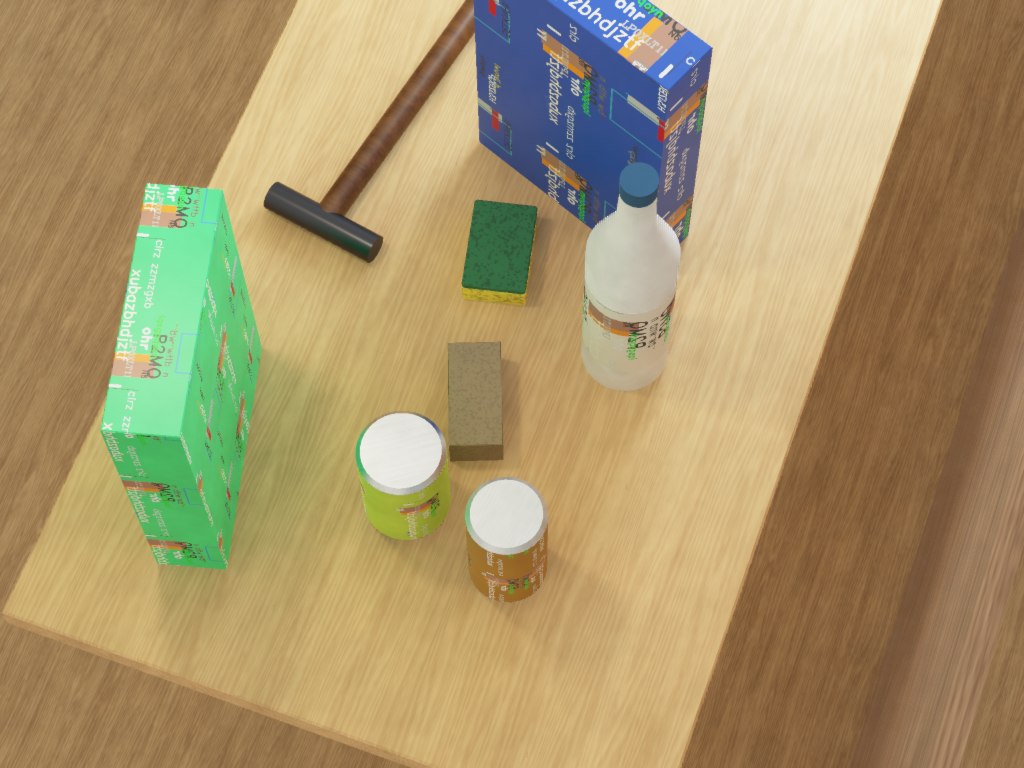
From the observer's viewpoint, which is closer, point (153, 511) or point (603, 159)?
point (153, 511)

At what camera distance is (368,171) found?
2042 mm

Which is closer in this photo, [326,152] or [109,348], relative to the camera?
[326,152]

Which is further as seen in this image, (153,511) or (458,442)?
(458,442)

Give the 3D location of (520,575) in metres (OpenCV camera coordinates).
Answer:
(0.007, 0.155, 1.833)

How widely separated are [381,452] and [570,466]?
0.193 metres

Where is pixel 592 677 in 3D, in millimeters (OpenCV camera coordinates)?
(66, 241, 1864)

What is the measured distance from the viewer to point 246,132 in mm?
2084

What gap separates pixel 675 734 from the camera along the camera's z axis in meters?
1.843

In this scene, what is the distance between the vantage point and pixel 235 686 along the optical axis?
6.112 feet

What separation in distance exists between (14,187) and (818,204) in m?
1.368

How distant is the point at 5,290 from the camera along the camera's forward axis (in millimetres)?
2970

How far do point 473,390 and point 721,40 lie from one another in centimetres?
44.1

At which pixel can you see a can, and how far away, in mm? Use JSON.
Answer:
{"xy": [507, 539], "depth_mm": 1785}

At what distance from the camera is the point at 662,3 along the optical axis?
214.0 centimetres

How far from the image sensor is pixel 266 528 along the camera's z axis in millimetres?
1921

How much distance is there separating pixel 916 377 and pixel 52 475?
1.105 metres

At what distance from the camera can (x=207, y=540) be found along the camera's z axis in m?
1.844

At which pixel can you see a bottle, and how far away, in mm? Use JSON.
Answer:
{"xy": [630, 287], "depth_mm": 1799}
